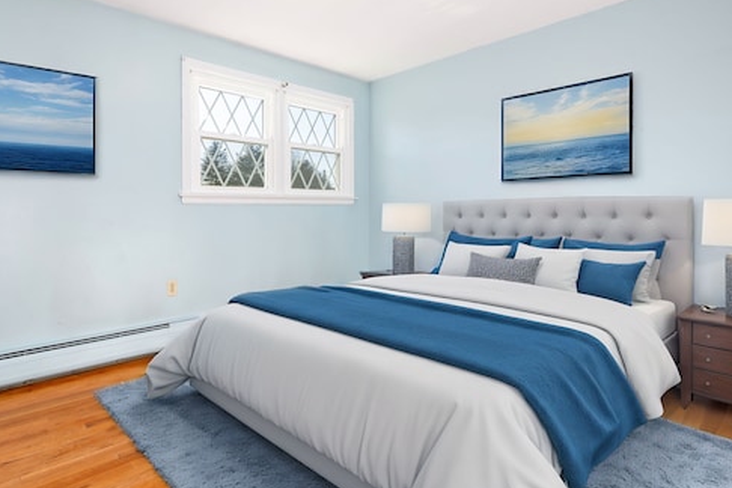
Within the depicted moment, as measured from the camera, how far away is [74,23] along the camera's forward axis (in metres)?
2.66

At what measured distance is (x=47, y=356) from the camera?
2639mm

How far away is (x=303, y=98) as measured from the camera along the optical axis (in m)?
4.10

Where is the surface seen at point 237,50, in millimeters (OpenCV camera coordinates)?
(-1073, -1606, 3541)

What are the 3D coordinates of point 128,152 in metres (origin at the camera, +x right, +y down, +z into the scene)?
(-1.68, -0.64, 2.99)

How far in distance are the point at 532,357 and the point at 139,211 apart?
2702 mm

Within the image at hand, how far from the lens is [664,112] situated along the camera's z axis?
3.00 meters

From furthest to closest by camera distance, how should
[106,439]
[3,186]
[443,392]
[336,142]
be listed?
[336,142] > [3,186] > [106,439] > [443,392]

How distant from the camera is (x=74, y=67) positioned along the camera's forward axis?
8.82ft

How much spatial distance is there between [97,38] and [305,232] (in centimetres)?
226

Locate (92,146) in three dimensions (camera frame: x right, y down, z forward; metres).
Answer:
(-1.82, -0.64, 2.78)

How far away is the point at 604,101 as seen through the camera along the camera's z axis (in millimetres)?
3194

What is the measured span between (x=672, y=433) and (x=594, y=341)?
0.88 m

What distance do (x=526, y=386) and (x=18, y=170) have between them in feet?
9.58

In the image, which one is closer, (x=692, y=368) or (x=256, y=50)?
(x=692, y=368)

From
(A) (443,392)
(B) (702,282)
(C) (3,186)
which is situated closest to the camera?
(A) (443,392)

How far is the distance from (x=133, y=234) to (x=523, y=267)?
8.62 feet

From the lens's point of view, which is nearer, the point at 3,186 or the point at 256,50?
the point at 3,186

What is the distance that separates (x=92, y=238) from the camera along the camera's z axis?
9.36ft

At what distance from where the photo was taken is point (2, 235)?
8.14 feet

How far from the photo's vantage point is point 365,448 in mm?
1463

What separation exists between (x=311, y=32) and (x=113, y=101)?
60.6 inches

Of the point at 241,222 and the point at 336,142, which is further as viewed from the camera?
the point at 336,142
